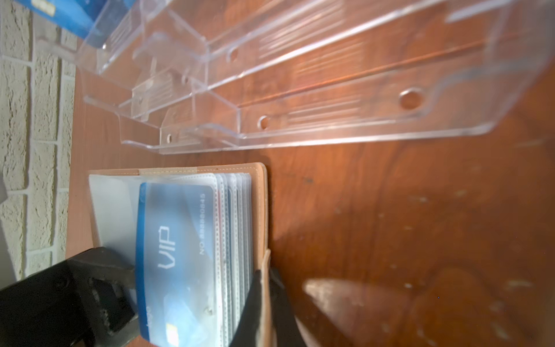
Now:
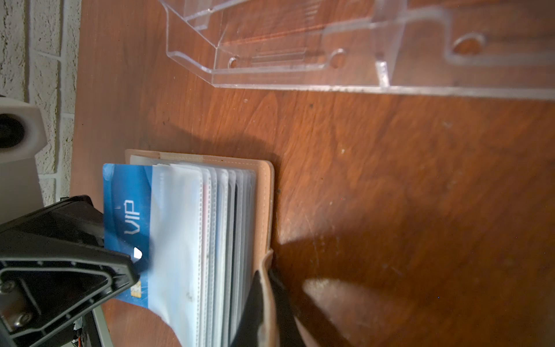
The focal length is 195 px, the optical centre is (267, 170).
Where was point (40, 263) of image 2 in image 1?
moved
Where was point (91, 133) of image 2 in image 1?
[83, 202]
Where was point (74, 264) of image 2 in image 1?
moved
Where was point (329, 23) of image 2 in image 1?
[211, 112]
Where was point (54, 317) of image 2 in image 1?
moved
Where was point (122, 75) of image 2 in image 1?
[104, 152]
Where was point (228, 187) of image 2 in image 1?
moved
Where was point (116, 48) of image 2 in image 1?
[99, 131]
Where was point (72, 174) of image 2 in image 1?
[67, 243]
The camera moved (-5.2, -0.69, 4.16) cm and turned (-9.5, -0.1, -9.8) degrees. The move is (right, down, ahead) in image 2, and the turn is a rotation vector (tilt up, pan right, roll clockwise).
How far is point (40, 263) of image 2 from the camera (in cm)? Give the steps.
Same point in image 1: it moved, so can't triangulate
Estimated depth: about 11.0 cm
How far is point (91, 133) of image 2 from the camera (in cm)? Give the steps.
Same point in image 1: (83, 202)
Lens distortion: small
With the camera's turn undone = (83, 202) rotated by (9.5, 0.1, 9.8) degrees = (84, 138)
Parallax in x = 84 - 91 = -7 px, too small to triangulate
Estimated depth: about 31.4 cm
